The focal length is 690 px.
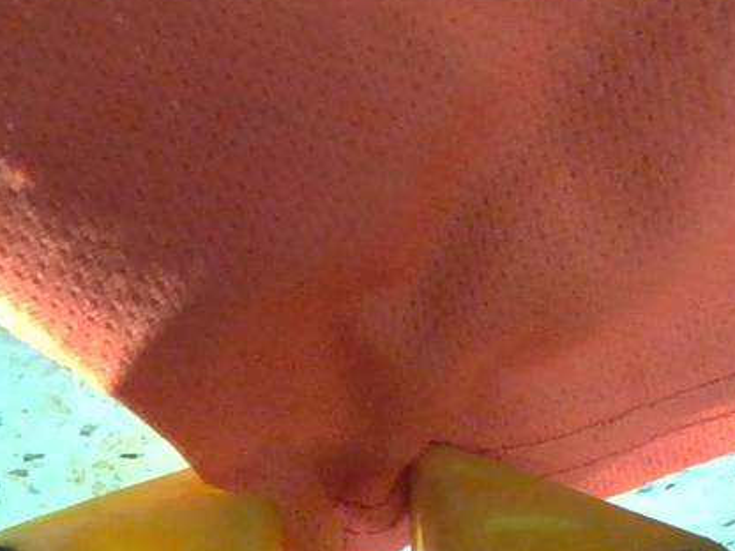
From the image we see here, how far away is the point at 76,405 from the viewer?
80 millimetres

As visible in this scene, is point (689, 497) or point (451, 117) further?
point (689, 497)

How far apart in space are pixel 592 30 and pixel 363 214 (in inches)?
1.07

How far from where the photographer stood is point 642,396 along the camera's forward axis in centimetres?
8.9

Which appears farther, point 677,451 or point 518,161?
point 677,451

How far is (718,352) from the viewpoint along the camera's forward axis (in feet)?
0.286

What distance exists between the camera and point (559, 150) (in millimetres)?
68

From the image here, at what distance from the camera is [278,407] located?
7.6cm

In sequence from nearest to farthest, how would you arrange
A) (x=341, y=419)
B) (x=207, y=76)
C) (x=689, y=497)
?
(x=207, y=76) → (x=341, y=419) → (x=689, y=497)

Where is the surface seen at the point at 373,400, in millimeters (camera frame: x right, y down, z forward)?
(1, 14, 80)

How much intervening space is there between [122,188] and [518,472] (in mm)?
55

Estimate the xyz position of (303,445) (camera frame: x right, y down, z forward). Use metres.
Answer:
(-0.007, 0.019, 0.080)

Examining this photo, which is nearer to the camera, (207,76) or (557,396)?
(207,76)

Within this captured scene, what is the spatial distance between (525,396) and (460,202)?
2.8 cm

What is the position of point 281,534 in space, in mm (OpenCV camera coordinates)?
(-10, 31, 83)

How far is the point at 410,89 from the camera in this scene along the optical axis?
0.061 meters

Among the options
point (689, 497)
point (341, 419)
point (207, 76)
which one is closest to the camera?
point (207, 76)

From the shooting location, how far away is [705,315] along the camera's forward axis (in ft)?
0.275

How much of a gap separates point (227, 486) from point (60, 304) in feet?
0.093

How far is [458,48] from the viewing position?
6.0cm

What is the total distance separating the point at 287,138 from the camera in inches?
2.41

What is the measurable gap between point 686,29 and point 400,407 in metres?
0.049
